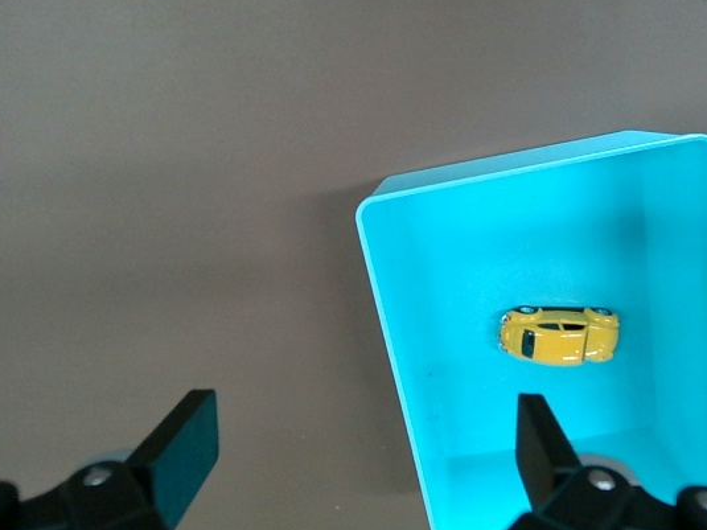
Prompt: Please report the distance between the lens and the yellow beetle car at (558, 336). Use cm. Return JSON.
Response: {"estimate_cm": 44.2}

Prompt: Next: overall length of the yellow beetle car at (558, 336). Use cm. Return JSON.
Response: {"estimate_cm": 10.3}

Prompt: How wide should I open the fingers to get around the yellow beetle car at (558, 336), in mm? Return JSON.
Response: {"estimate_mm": 51}

